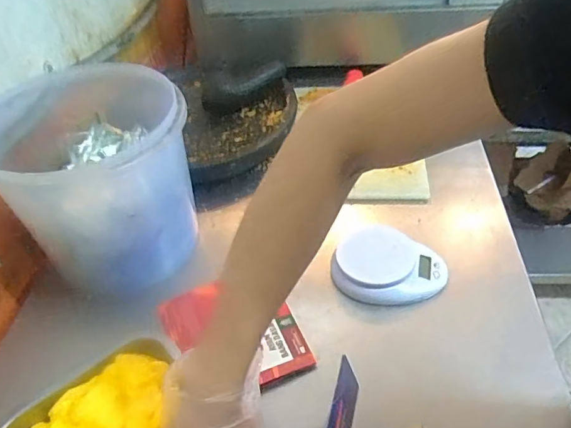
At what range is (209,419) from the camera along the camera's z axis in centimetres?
38.3

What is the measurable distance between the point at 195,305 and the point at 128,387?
0.513 ft

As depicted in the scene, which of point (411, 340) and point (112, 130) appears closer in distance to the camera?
point (411, 340)

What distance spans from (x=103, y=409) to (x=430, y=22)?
91.0 centimetres

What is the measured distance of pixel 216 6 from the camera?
993 millimetres

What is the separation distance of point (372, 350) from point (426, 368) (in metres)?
0.069

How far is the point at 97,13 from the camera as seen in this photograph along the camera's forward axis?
2.850ft

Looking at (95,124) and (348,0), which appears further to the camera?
(348,0)

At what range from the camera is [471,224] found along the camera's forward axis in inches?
28.58

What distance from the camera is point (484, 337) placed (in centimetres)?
60.1

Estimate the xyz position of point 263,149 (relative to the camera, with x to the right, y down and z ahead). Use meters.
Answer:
(-0.037, -0.110, 0.835)

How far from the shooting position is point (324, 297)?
0.647 meters

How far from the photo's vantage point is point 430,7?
38.59 inches

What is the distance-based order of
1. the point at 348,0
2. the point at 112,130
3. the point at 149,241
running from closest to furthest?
1. the point at 149,241
2. the point at 112,130
3. the point at 348,0

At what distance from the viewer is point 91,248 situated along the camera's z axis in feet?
2.044

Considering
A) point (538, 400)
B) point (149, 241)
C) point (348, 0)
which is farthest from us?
point (348, 0)

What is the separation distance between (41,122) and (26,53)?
0.109m

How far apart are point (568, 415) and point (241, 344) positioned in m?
0.376

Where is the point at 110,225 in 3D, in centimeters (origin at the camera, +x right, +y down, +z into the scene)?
(-22.0, 1.5, 61.5)

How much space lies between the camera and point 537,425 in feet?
1.664

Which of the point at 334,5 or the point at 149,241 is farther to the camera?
the point at 334,5

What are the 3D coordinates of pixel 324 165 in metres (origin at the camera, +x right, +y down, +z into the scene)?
(0.030, -0.037, 0.376)

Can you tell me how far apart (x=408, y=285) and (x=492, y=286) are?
0.377ft
